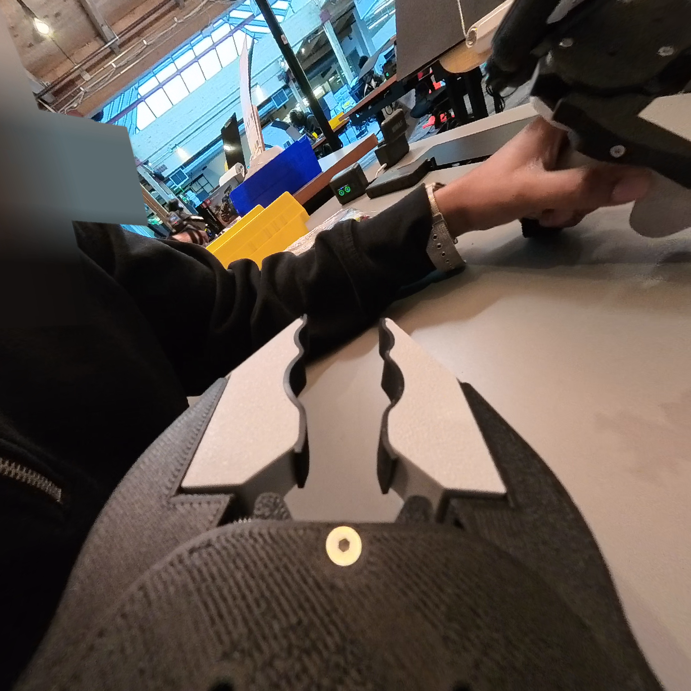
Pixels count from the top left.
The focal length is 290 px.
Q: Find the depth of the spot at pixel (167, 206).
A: 445.1 cm
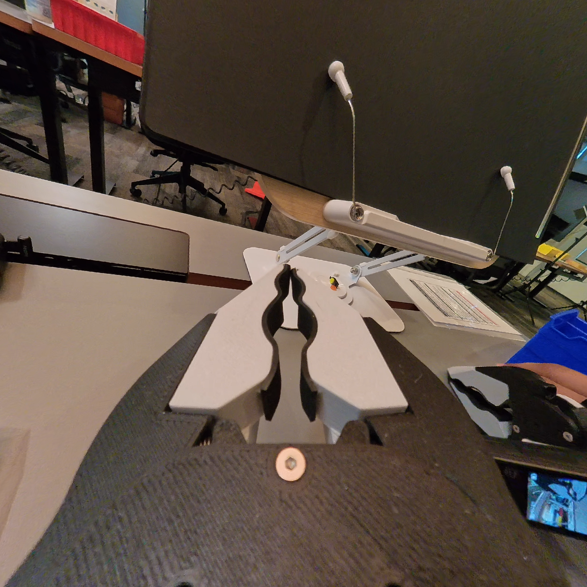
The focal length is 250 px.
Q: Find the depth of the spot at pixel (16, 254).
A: 21.6 cm
